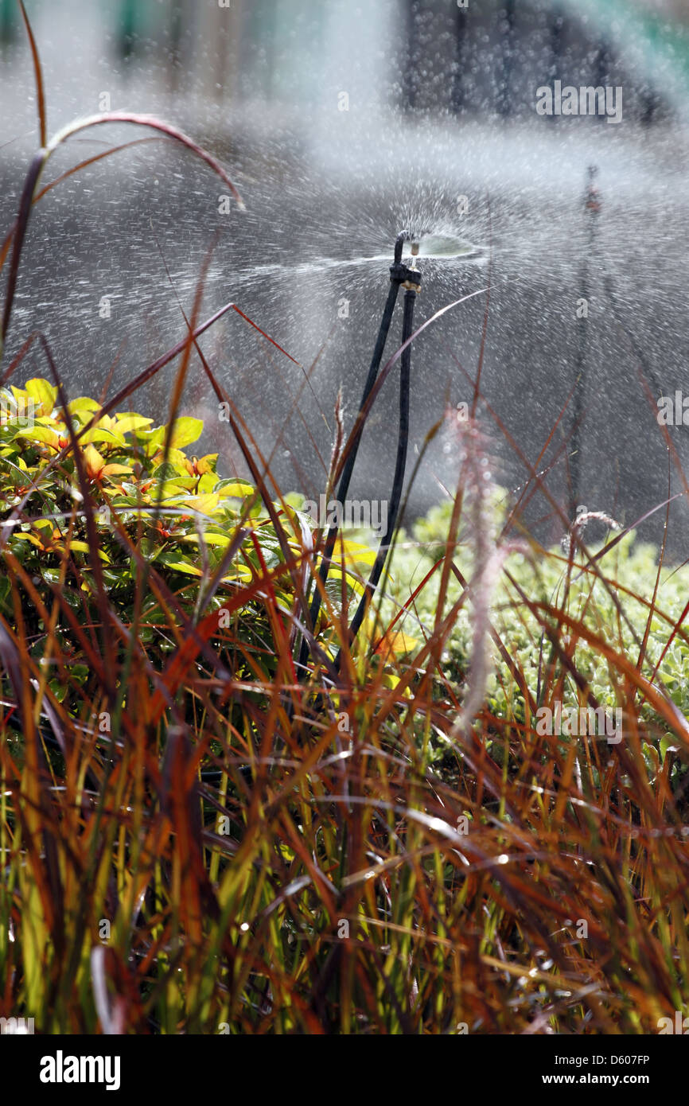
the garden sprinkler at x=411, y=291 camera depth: 687mm
